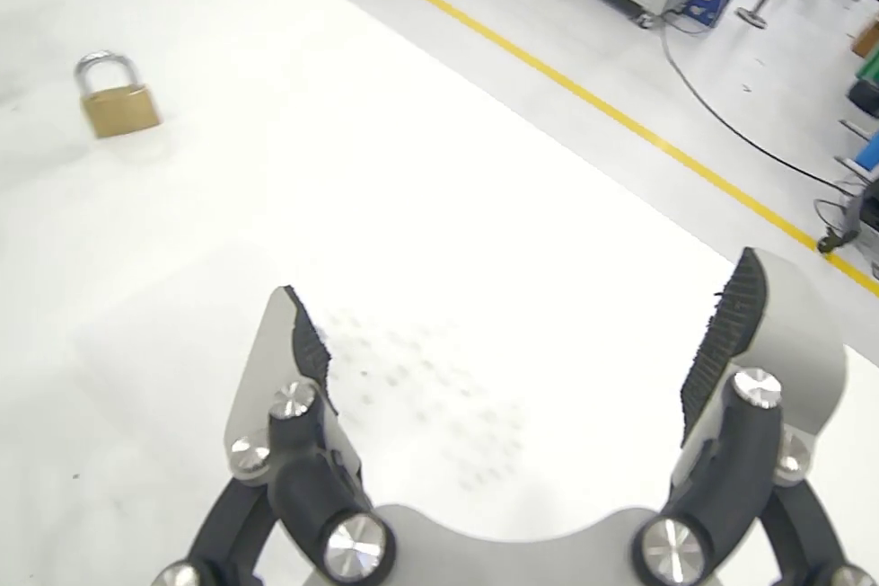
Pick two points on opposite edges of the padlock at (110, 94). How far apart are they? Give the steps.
True size ≈ 4.2 cm
Opposite edges: (83, 106), (140, 82)
Apparent size = √((140 - 83)² + (106 - 82)²) = 62 px
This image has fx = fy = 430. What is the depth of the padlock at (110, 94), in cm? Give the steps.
Depth = focal length × true size / apparent size = 430 × 4.2 / 62 = 29.1 cm
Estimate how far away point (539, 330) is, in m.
0.315
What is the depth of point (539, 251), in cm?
36.2
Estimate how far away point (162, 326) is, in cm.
24.0
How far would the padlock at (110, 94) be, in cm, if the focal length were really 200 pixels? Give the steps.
Depth = focal length × true size / apparent size = 200 × 4.2 / 62 = 13.5 cm
